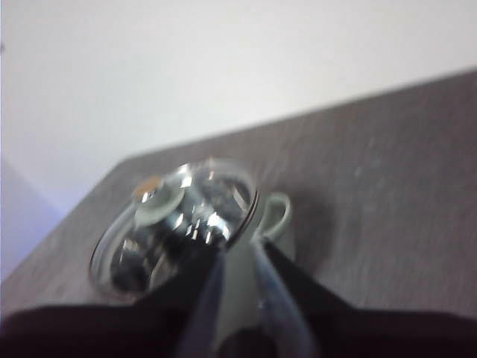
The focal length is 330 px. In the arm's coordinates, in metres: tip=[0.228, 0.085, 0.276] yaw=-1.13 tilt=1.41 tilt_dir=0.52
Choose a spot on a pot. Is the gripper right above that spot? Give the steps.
Pot: pixel (246, 261)
Spot straight below the gripper: below the image
Error right in the image ≈ -0.069 m
Error up in the image ≈ 0.171 m
Image right, in the arm's axes = (cos(yaw), sin(yaw)) = (cos(-1.13), sin(-1.13)) = (0.427, -0.904)
Image up, in the arm's axes = (-sin(yaw), cos(yaw)) = (0.904, 0.427)
Move = error right × image right + error up × image up = -0.069 × (0.427, -0.904) + 0.171 × (0.904, 0.427) = (0.125, 0.135) m
Goal = tip + move = (0.228, 0.085) + (0.125, 0.135) = (0.353, 0.220) m
Length of the move = √(0.125² + 0.135²) = 0.184 m
Lined up (within 0.02 m)? 0.184 ≥ 0.02, so no
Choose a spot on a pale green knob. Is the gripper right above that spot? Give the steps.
Pale green knob: pixel (158, 201)
Spot straight below the gripper: below the image
Error right in the image ≈ -0.188 m
Error up in the image ≈ 0.300 m
Image right, in the arm's axes = (cos(yaw), sin(yaw)) = (cos(-1.13), sin(-1.13)) = (0.427, -0.904)
Image up, in the arm's axes = (-sin(yaw), cos(yaw)) = (0.904, 0.427)
Move = error right × image right + error up × image up = -0.188 × (0.427, -0.904) + 0.300 × (0.904, 0.427) = (0.191, 0.298) m
Goal = tip + move = (0.228, 0.085) + (0.191, 0.298) = (0.419, 0.383) m
Length of the move = √(0.191² + 0.298²) = 0.354 m
Lined up (within 0.02 m)? 0.354 ≥ 0.02, so no
